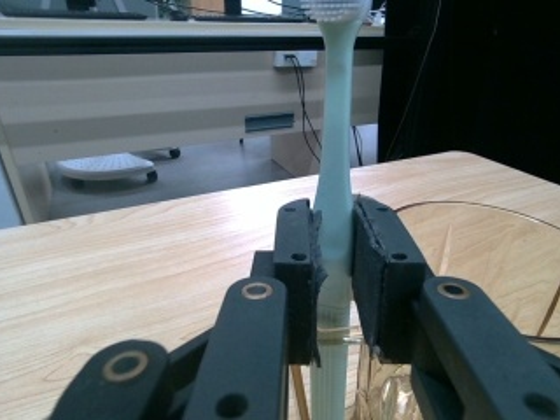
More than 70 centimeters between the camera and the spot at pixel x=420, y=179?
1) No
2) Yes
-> 1) No
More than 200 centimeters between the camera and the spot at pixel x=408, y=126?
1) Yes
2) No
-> 2) No
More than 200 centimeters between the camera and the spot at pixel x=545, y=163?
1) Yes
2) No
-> 2) No
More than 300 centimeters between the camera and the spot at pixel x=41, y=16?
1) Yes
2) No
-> 2) No
